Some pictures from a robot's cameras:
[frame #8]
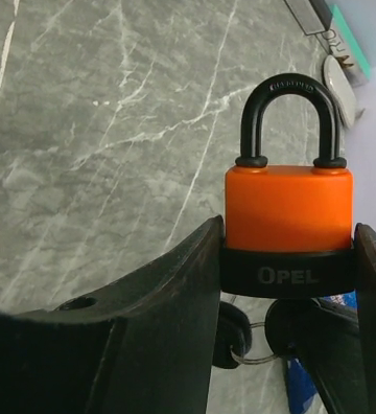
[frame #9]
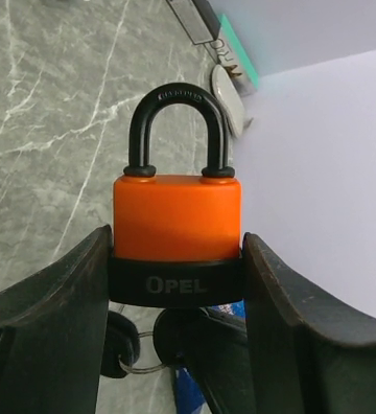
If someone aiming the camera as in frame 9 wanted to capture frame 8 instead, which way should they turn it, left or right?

left

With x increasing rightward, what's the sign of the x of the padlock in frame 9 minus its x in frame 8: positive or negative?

negative

